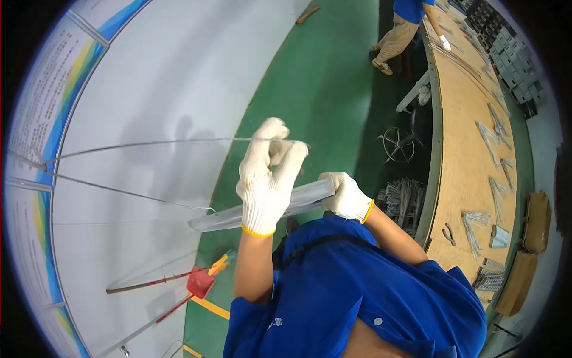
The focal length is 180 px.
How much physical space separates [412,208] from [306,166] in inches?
32.81

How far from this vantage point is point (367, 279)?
0.247 metres

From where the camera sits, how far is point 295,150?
0.772 ft

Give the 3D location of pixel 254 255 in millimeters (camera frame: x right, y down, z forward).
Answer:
(-51, 103, 274)

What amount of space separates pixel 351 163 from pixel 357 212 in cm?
105.3

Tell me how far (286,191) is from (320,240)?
0.249 m

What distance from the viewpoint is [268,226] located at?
0.846 feet

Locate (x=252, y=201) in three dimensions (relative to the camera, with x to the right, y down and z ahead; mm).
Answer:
(-46, 15, 241)

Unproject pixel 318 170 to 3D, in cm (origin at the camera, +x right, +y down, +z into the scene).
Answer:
(22.6, -13.9, 129.6)

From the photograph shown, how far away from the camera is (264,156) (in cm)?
24.3

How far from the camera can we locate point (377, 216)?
340 millimetres

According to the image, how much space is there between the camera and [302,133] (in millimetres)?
1370

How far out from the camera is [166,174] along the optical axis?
2.637ft

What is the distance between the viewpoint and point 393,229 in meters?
0.328

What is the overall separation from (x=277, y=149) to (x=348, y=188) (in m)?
0.155

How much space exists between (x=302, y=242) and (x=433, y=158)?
0.771 m

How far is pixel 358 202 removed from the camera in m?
0.345
